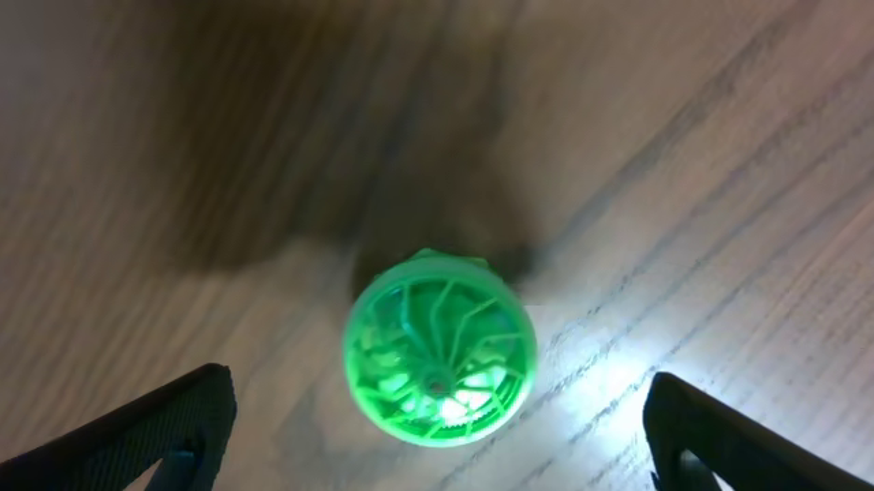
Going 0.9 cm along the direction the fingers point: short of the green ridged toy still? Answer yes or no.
yes

